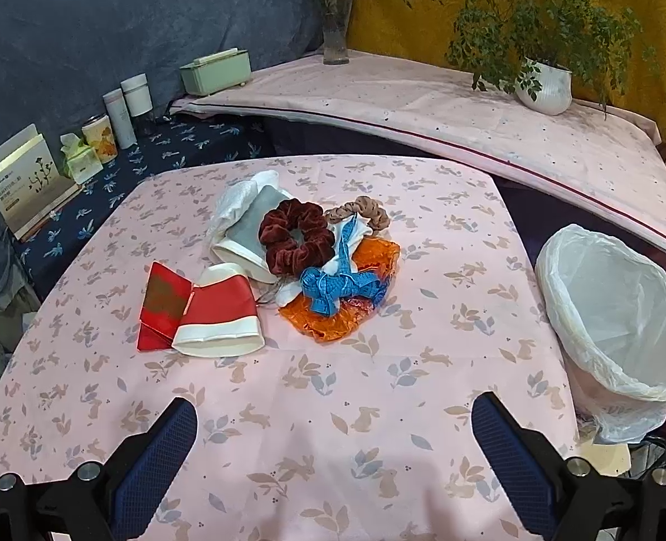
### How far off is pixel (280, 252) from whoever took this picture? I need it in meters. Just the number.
0.31

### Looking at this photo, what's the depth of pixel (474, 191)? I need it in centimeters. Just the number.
48

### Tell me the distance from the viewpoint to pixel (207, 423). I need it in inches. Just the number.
10

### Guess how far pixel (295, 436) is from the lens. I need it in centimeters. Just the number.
25

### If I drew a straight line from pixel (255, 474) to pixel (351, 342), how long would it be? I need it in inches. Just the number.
6

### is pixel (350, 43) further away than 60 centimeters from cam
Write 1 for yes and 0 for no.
1

